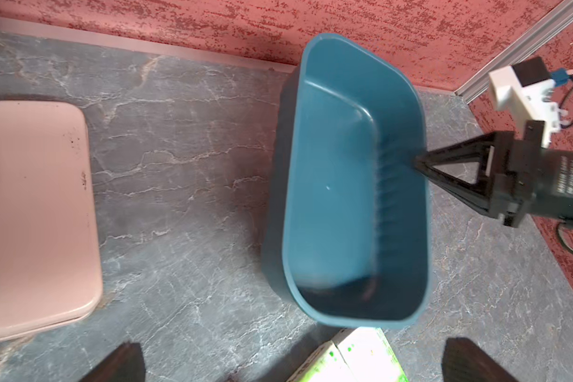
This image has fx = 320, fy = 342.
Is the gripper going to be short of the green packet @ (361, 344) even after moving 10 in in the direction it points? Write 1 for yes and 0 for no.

0

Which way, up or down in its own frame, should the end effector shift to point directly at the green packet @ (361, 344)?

Down.

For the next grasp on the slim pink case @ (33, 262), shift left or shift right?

Left.

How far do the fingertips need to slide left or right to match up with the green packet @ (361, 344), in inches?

2.5 in to the right.

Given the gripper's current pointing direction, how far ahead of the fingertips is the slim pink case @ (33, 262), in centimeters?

10.1 cm.

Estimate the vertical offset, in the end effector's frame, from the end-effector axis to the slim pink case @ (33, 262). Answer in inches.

2.1 in down.

